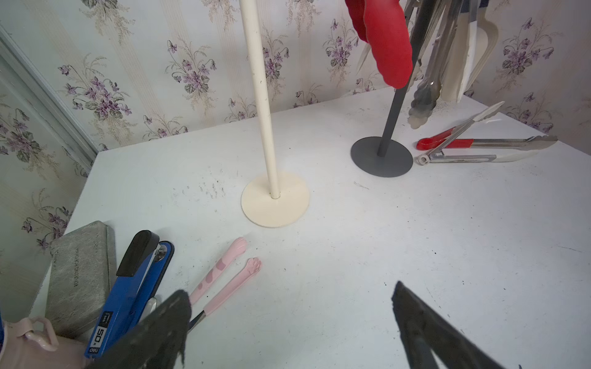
1. Suppose a camera move to centre the blue stapler near column 148, row 254 is too small. Which side of centre will the blue stapler near column 148, row 254 still be on, right or left?
left
2. Where, right or left, would the blue stapler near column 148, row 254 be in a top-bottom flipped copy of the picture?
left
